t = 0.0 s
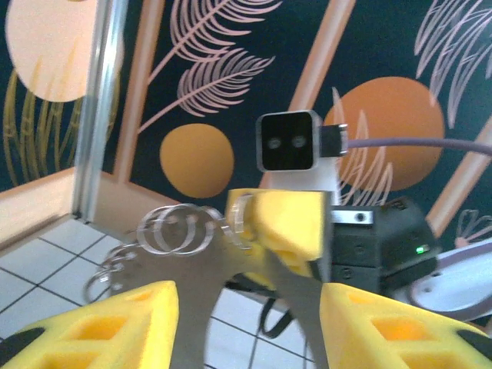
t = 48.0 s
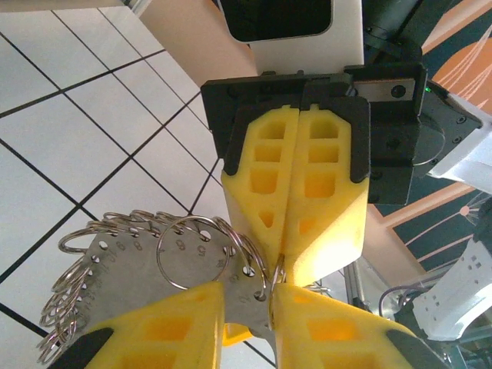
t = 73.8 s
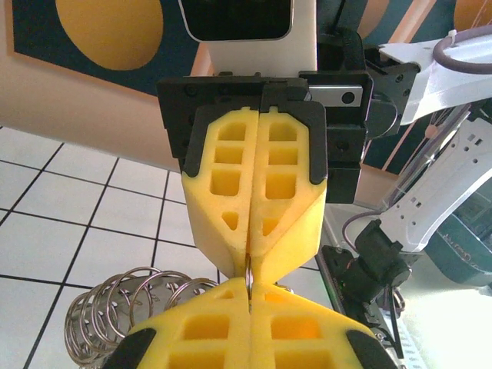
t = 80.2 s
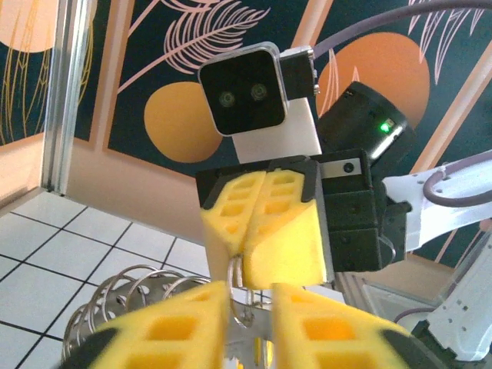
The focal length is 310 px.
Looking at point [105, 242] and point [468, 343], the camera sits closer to point [468, 343].
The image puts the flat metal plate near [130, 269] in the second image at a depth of 10.7 centimetres.
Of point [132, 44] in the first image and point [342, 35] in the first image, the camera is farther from point [132, 44] in the first image.
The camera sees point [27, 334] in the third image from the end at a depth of 20.3 centimetres.
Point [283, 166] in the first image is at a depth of 21.6 centimetres.
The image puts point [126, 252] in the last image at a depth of 57.2 centimetres.
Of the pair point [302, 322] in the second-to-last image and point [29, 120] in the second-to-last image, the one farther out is point [29, 120] in the second-to-last image.
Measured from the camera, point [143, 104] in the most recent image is 64.8 centimetres away.
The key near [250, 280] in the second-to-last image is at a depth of 9.1 centimetres.
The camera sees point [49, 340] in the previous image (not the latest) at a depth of 31.4 centimetres.
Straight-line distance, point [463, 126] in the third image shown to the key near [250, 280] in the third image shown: 41.9 centimetres.
